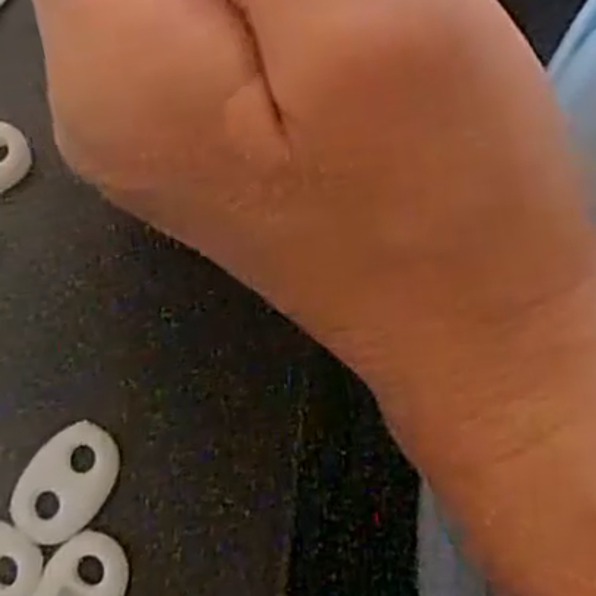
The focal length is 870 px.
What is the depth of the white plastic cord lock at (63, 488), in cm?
16.4
